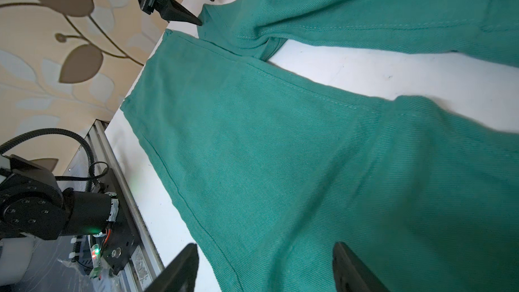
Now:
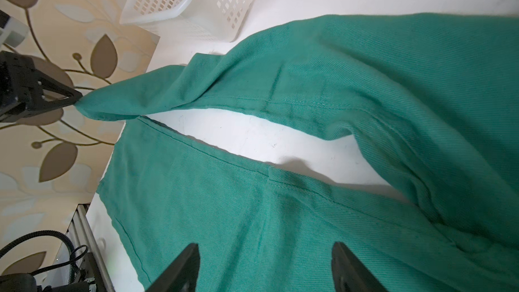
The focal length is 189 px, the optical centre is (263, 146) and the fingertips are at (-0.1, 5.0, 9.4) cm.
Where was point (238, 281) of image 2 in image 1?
[321, 223]
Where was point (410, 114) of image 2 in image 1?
out of view
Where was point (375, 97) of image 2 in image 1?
out of view
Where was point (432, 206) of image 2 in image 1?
out of view
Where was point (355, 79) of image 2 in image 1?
out of view
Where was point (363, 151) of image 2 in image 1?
out of view
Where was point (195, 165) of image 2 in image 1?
[259, 90]
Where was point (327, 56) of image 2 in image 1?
out of view
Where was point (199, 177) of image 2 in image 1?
[265, 104]
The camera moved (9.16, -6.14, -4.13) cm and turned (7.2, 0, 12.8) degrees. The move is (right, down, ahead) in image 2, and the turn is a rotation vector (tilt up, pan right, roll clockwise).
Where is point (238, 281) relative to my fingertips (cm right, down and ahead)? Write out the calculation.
In image 1: (321, 223)
Lens distortion: small
With the camera's turn undone = (321, 223) rotated by (-7.2, 0, -12.8) degrees = (344, 236)
Parallax in x = 344 - 238 = 106 px
Pixels from centre = 344 - 263 = 81 px
Depth = (focal length · move right - pixels from centre · move ahead) / parallax = (189 · 9.16 - 81 · (-4.13)) / 106 = (1731.24 - (-334.53)) / 106 = 2065.77 / 106 = 19.5 cm
Right of the camera ≈ -2.6 cm
Down from the camera ≈ 13.1 cm
Offset = (right, down, depth) - fingertips = (-2.6, 13.1, 19.5) - (-0.1, 5.0, 9.4) = (-2.5, 8.1, 10.1) cm
Between the fingers? no
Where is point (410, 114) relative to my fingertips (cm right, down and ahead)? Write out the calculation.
In image 1: out of view, so can't triangulate
Depth by eye ≈ 14.3 cm
Right of the camera = (x - centre x) · depth / focal length = (410 - 263) · 14.3 / 189 = 11.1 cm
Down from the camera = (y - centre y) · depth / focal length = (114 - 146) · 14.3 / 189 = -2.4 cm
Offset = (right, down, depth) - fingertips = (11.1, -2.4, 14.3) - (-0.1, 5.0, 9.4) = (11.2, -7.4, 4.9) cm
Between the fingers? no
